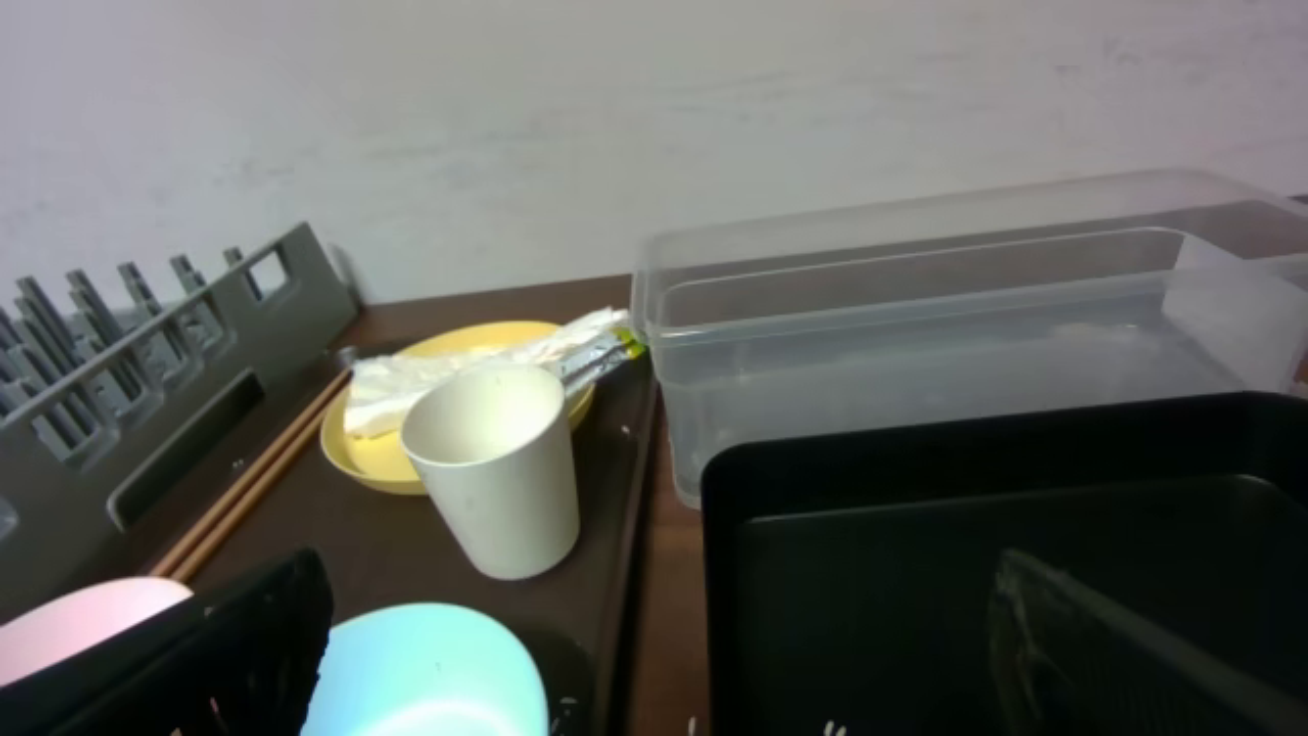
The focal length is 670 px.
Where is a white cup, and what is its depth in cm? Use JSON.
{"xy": [483, 430], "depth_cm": 33.0}
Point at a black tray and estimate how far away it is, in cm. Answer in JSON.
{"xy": [865, 522], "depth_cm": 31.7}
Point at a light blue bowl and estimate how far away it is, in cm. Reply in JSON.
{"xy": [424, 671], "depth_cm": 25.3}
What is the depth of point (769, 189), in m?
0.574
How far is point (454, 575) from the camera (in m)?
0.327
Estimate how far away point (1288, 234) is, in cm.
30.9
